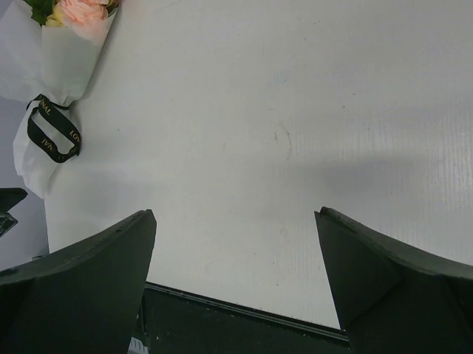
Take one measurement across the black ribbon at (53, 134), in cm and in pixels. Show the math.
True size ~ 12.9 cm
Endpoints: (37, 96), (65, 160)
Apparent size = sqrt((65 - 37)**2 + (160 - 96)**2) = 70 px
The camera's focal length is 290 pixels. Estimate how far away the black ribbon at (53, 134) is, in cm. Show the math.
Distance = focal length * true size / apparent size = 290 * 12.9 / 70 = 53.4 cm
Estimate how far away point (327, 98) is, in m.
0.333
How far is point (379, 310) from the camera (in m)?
0.085
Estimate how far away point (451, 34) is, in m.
0.275
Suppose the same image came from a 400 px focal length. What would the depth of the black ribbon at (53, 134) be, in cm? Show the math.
Distance = focal length * true size / apparent size = 400 * 12.9 / 70 = 73.7 cm
